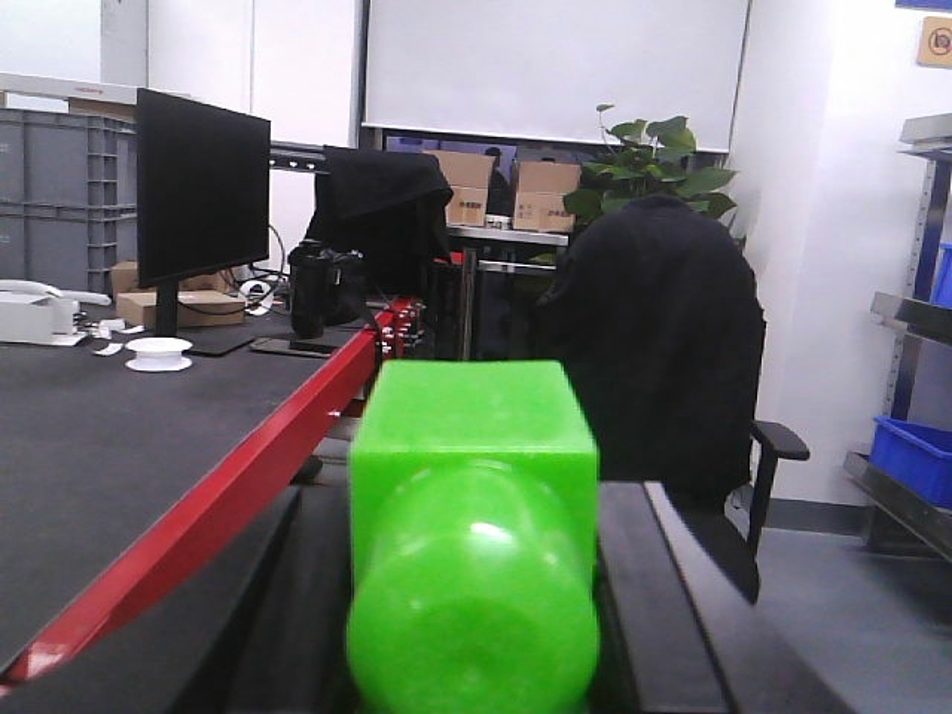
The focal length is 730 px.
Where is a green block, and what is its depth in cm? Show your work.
Pixel: (470, 446)
Edges: (351, 536), (597, 536)
Apparent size = 597 - 351 = 246 px
Real size ≈ 2.8 cm
Depth = focal length * real size / apparent size = 730 * 2.8 / 246 = 8.3 cm
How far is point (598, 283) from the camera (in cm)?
186.6
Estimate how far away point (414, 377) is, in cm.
10.7
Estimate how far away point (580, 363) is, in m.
1.888
